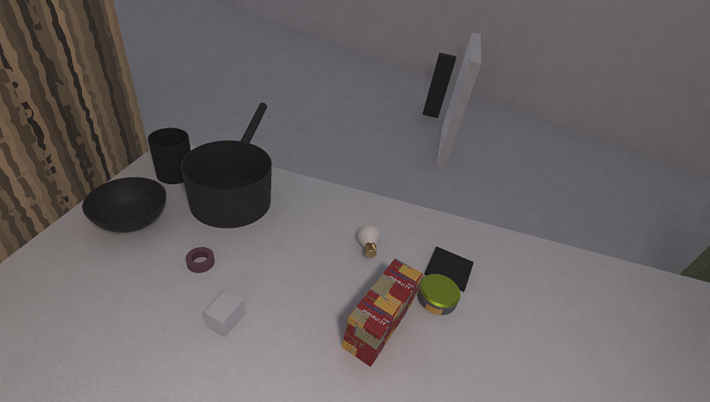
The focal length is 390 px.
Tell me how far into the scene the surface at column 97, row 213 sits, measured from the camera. roughly 84.0 centimetres
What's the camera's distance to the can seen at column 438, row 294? roughly 78.5 centimetres
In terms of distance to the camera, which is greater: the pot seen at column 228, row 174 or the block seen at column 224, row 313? the pot
